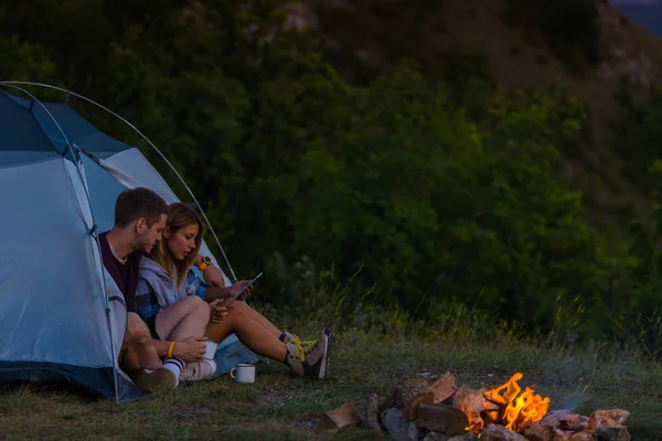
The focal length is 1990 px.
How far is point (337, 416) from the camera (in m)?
9.729
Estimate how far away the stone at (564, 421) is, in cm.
955.8
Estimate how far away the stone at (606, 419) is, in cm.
961.3
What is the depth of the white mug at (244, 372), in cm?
1226.2
